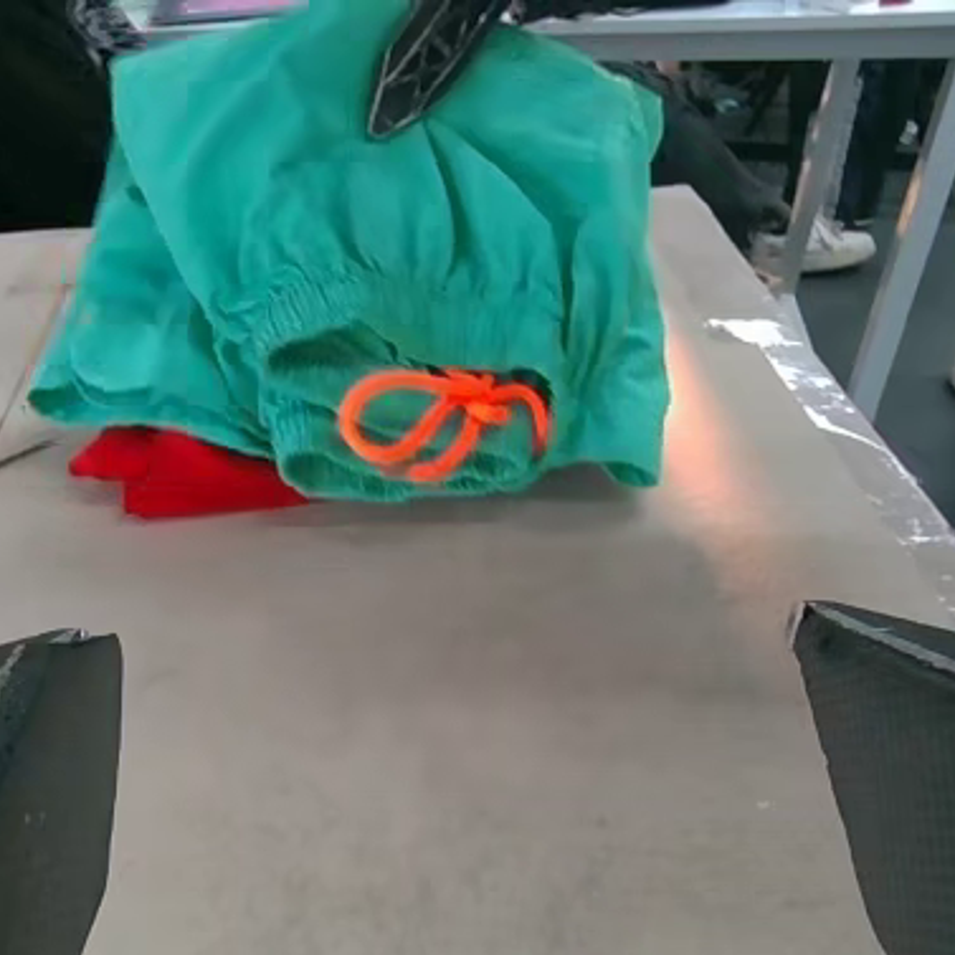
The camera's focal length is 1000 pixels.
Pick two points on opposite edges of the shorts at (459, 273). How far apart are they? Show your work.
Real span: about 21.9 cm
Edge pixels: (108, 187), (661, 323)
Apparent span = sqrt((661 - 108)^2 + (323 - 187)^2) = 569 px
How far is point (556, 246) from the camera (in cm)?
35.6
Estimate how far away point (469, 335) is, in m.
0.351
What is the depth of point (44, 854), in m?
0.073
